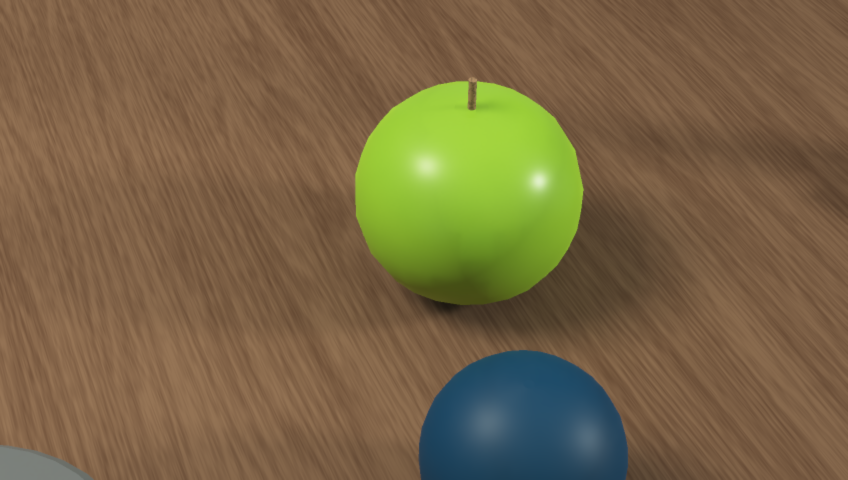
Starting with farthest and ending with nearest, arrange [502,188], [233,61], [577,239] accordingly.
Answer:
[233,61] → [577,239] → [502,188]

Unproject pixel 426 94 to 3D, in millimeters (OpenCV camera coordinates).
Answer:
(1, -45, 405)

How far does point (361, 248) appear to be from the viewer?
446 mm

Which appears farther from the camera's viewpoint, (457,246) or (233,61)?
(233,61)

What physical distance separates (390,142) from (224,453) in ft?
0.340

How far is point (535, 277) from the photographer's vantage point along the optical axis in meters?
0.403

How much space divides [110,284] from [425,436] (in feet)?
0.473

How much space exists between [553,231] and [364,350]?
70 millimetres

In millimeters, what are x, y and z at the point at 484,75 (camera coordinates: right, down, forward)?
(24, -65, 523)

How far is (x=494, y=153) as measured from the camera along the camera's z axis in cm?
38.4

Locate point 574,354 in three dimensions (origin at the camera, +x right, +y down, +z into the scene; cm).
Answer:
(4.7, 3.6, 41.0)

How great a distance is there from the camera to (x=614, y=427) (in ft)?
1.089

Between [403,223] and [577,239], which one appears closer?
[403,223]

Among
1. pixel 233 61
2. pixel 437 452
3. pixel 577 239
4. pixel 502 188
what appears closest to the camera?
pixel 437 452

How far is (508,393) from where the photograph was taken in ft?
1.067

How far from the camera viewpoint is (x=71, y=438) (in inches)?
15.08

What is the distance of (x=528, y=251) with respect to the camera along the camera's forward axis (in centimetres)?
39.0

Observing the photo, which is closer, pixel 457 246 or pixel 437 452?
pixel 437 452

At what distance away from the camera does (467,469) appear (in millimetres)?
322

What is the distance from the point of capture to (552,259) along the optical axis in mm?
402

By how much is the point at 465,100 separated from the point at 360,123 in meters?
0.108

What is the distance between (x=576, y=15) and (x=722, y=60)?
6.5 cm

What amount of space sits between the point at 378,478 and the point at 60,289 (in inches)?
5.13
